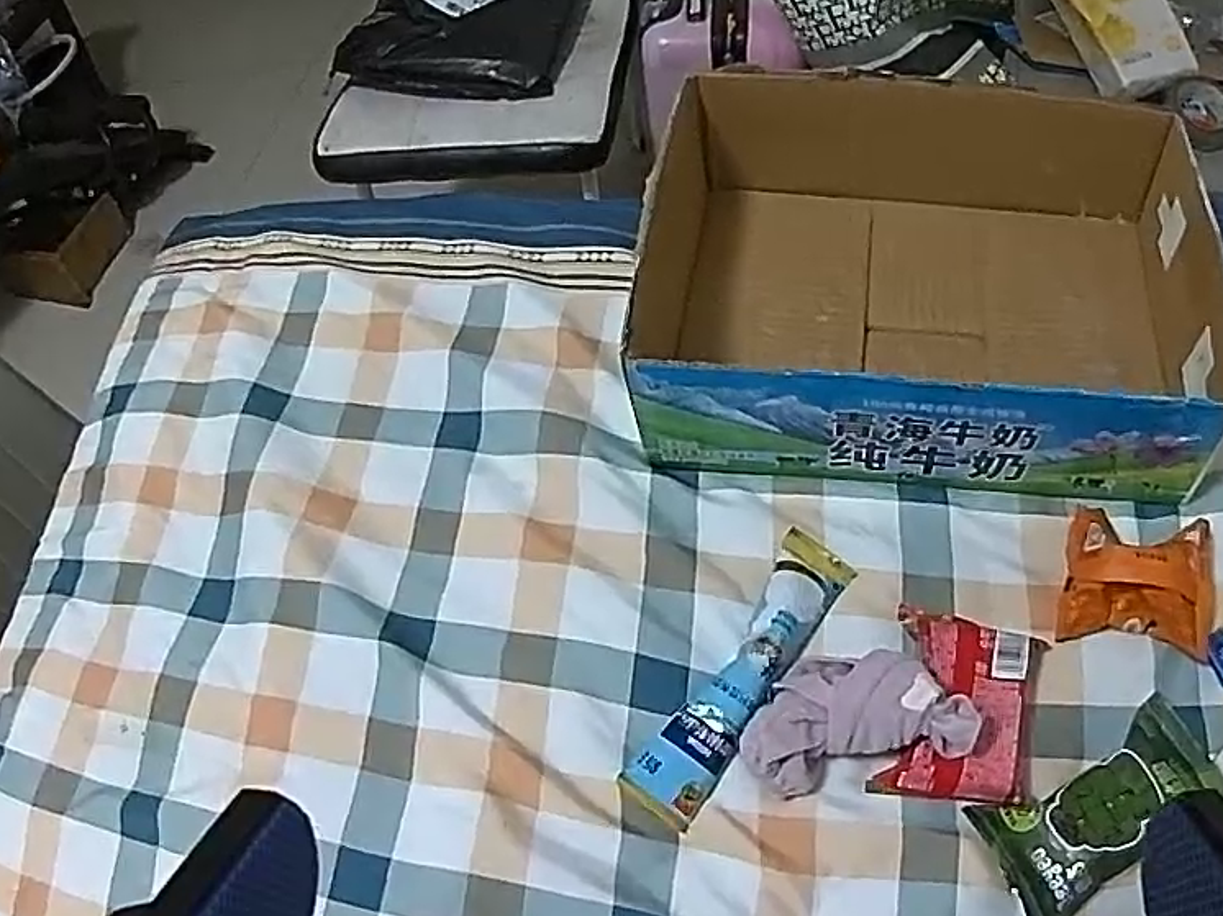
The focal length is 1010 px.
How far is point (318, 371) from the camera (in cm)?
66.4
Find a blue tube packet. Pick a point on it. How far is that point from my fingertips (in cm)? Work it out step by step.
Where the fingertips would meet: at (718, 760), depth ≈ 13.1 cm
Blue tube packet: at (743, 682), depth ≈ 53.2 cm
Ahead = object depth - fingertip depth = 53.2 - 13.1 = 40.1 cm
Right of the fingertips ≈ 1.3 cm
Down from the fingertips ≈ 6.3 cm
Distance = √(ahead² + right² + down²) = √(40.1² + 1.3² + 6.3²) = 40.6 cm
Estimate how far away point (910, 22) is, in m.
1.190
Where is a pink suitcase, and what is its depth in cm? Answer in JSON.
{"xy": [702, 2], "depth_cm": 127.3}
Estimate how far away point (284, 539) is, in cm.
59.0
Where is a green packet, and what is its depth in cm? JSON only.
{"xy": [1095, 821], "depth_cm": 46.4}
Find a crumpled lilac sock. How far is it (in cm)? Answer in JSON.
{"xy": [850, 718], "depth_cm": 48.3}
